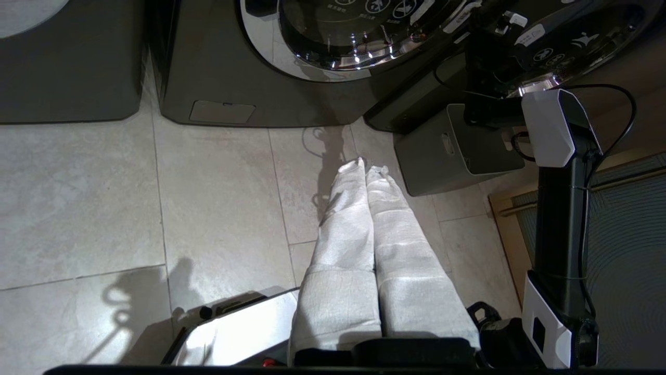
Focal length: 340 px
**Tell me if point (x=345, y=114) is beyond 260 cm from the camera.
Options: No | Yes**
No

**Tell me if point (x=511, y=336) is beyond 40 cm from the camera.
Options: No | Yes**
Yes

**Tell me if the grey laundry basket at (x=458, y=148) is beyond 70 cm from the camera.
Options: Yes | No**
Yes

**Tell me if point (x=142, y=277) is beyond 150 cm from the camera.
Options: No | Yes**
No

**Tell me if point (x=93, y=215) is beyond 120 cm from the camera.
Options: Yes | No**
No

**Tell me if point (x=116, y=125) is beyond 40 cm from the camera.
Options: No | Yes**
Yes

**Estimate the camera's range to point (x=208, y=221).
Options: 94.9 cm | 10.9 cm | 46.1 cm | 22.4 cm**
94.9 cm

